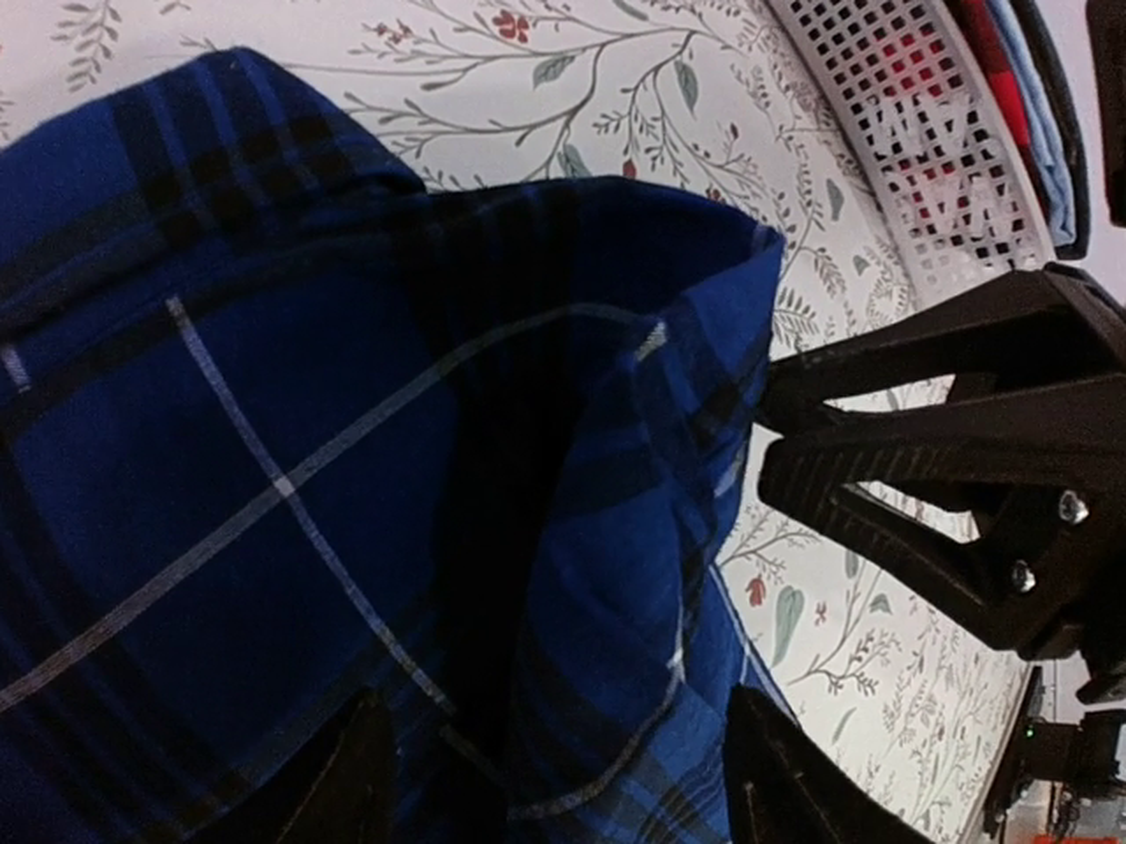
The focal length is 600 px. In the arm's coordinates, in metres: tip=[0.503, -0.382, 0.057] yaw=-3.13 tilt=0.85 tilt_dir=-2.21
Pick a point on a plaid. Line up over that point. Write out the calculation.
Plaid: at (345, 429)
Going straight down, the gripper lands at: (559, 717)
Offset right in the image ≈ -0.028 m
Offset up in the image ≈ 0.052 m
Image right, in the arm's axes = (cos(yaw), sin(yaw)) = (cos(-3.13), sin(-3.13)) = (-1.000, -0.012)
Image up, in the arm's axes = (-sin(yaw), cos(yaw)) = (0.012, -1.000)
Move = offset right · image right + offset up · image up = -0.028 · (-1.000, -0.012) + 0.052 · (0.012, -1.000) = (0.029, -0.052) m
New position = tip + move = (0.503, -0.382) + (0.029, -0.052) = (0.532, -0.434) m
Distance to move = √(0.029² + (-0.052)²) = 0.060 m
Already lined up (within 0.02 m)? 0.060 ≥ 0.02, so no
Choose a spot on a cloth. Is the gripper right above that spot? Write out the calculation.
Cloth: at (1049, 153)
Going straight down, the gripper lands at: (559, 717)
Offset right in the image ≈ 0.244 m
Offset up in the image ≈ 0.200 m
Image right, in the arm's axes = (cos(yaw), sin(yaw)) = (cos(-3.13), sin(-3.13)) = (-1.000, -0.012)
Image up, in the arm's axes = (-sin(yaw), cos(yaw)) = (0.012, -1.000)
Move = offset right · image right + offset up · image up = 0.244 · (-1.000, -0.012) + 0.200 · (0.012, -1.000) = (-0.242, -0.203) m
New position = tip + move = (0.503, -0.382) + (-0.242, -0.203) = (0.261, -0.585) m
Distance to move = √((-0.242)² + (-0.203)²) = 0.316 m
Lined up (within 0.02 m)? 0.316 ≥ 0.02, so no
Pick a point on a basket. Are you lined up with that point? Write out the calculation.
Basket: at (898, 71)
Going straight down, the gripper lands at: (559, 717)
Offset right in the image ≈ 0.217 m
Offset up in the image ≈ 0.269 m
Image right, in the arm's axes = (cos(yaw), sin(yaw)) = (cos(-3.13), sin(-3.13)) = (-1.000, -0.012)
Image up, in the arm's axes = (-sin(yaw), cos(yaw)) = (0.012, -1.000)
Move = offset right · image right + offset up · image up = 0.217 · (-1.000, -0.012) + 0.269 · (0.012, -1.000) = (-0.214, -0.272) m
New position = tip + move = (0.503, -0.382) + (-0.214, -0.272) = (0.289, -0.654) m
Distance to move = √((-0.214)² + (-0.272)²) = 0.346 m
Lined up (within 0.02 m)? 0.346 ≥ 0.02, so no
